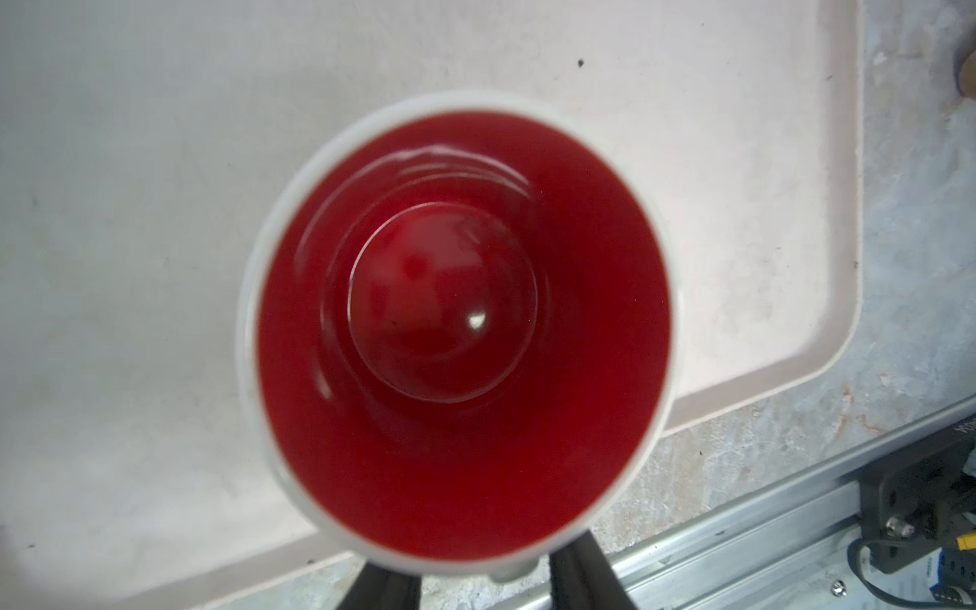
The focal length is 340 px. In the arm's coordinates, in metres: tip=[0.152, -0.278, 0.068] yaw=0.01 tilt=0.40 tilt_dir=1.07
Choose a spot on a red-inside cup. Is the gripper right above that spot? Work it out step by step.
Red-inside cup: pixel (459, 327)
Going straight down, the gripper lands at: (450, 419)
Error right in the image ≈ 0.002 m
Error up in the image ≈ 0.041 m
Image right, in the arm's axes = (cos(yaw), sin(yaw)) = (cos(0.01), sin(0.01)) = (1.000, 0.010)
Image up, in the arm's axes = (-sin(yaw), cos(yaw)) = (-0.010, 1.000)
Move = error right · image right + error up · image up = 0.002 · (1.000, 0.010) + 0.041 · (-0.010, 1.000) = (0.002, 0.041) m
Goal = tip + move = (0.152, -0.278) + (0.002, 0.041) = (0.154, -0.237) m
Distance to move = √(0.002² + 0.041²) = 0.041 m
Lined up (within 0.02 m)? 0.041 ≥ 0.02, so no
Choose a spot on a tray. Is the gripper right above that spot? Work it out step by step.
Tray: pixel (740, 158)
Going straight down, the gripper lands at: (450, 419)
Error right in the image ≈ 0.138 m
Error up in the image ≈ 0.110 m
Image right, in the arm's axes = (cos(yaw), sin(yaw)) = (cos(0.01), sin(0.01)) = (1.000, 0.010)
Image up, in the arm's axes = (-sin(yaw), cos(yaw)) = (-0.010, 1.000)
Move = error right · image right + error up · image up = 0.138 · (1.000, 0.010) + 0.110 · (-0.010, 1.000) = (0.137, 0.111) m
Goal = tip + move = (0.152, -0.278) + (0.137, 0.111) = (0.289, -0.167) m
Distance to move = √(0.137² + 0.111²) = 0.176 m
Lined up (within 0.02 m)? 0.176 ≥ 0.02, so no
